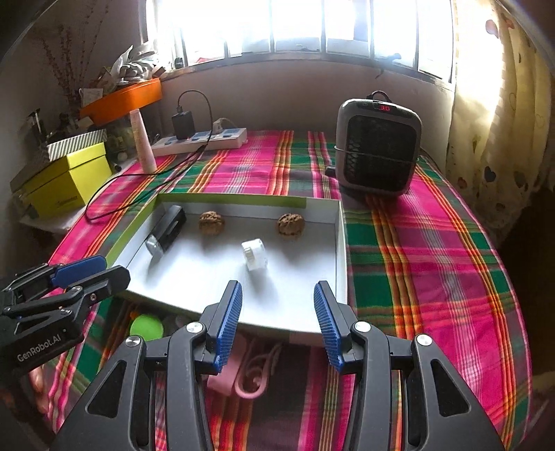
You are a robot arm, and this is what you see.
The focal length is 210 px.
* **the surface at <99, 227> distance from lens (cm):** 27.7
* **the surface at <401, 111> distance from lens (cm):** 20.3
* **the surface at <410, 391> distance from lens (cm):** 4.9
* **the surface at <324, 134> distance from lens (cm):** 48.8
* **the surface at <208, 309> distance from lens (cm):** 9.0
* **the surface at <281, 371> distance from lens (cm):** 13.8
